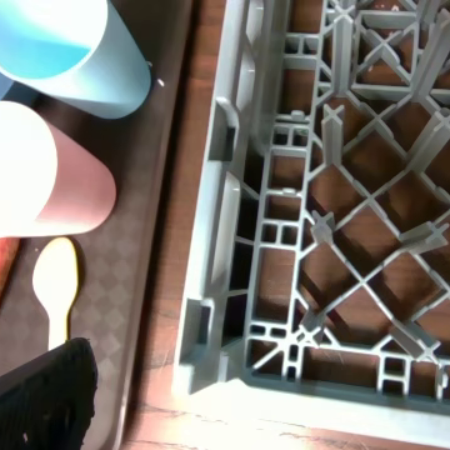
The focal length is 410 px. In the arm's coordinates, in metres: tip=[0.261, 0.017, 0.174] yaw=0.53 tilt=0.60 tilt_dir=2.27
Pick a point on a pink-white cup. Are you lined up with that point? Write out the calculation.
Pink-white cup: at (20, 185)
Spot straight below the gripper: (317, 319)
Offset right in the picture ≈ -0.160 m
Offset up in the picture ≈ 0.074 m
Picture right, in the arm's axes = (cos(yaw), sin(yaw)) = (cos(0.53), sin(0.53)) = (0.863, 0.506)
Picture up, in the arm's axes = (-sin(yaw), cos(yaw)) = (-0.506, 0.863)
Move = offset right * picture right + offset up * picture up = -0.160 * (0.863, 0.506) + 0.074 * (-0.506, 0.863) = (-0.176, -0.017) m
Goal = tip + move = (0.261, 0.017) + (-0.176, -0.017) = (0.085, 0.000) m
Length of the move = sqrt((-0.176)^2 + (-0.017)^2) = 0.177 m
Lined up (within 0.02 m)? 0.177 >= 0.02, so no
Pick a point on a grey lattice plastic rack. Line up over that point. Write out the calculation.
Grey lattice plastic rack: at (223, 348)
Spot straight below the gripper: (317, 319)
Offset right in the picture ≈ -0.052 m
Offset up in the picture ≈ -0.014 m
Picture right, in the arm's axes = (cos(yaw), sin(yaw)) = (cos(0.53), sin(0.53)) = (0.863, 0.506)
Picture up, in the arm's axes = (-sin(yaw), cos(yaw)) = (-0.506, 0.863)
Move = offset right * picture right + offset up * picture up = -0.052 * (0.863, 0.506) + (-0.014) * (-0.506, 0.863) = (-0.038, -0.038) m
Goal = tip + move = (0.261, 0.017) + (-0.038, -0.038) = (0.223, -0.021) m
Length of the move = sqrt((-0.038)^2 + (-0.038)^2) = 0.054 m
Already lined up (within 0.02 m)? 0.054 >= 0.02, so no
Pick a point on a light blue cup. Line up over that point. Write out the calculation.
Light blue cup: at (59, 44)
Spot straight below the gripper: (317, 319)
Offset right in the picture ≈ -0.171 m
Offset up in the picture ≈ 0.179 m
Picture right, in the arm's axes = (cos(yaw), sin(yaw)) = (cos(0.53), sin(0.53)) = (0.863, 0.506)
Picture up, in the arm's axes = (-sin(yaw), cos(yaw)) = (-0.506, 0.863)
Move = offset right * picture right + offset up * picture up = -0.171 * (0.863, 0.506) + 0.179 * (-0.506, 0.863) = (-0.238, 0.068) m
Goal = tip + move = (0.261, 0.017) + (-0.238, 0.068) = (0.023, 0.085) m
Length of the move = sqrt((-0.238)^2 + 0.068^2) = 0.248 m
Already lined up (within 0.02 m)? 0.248 >= 0.02, so no
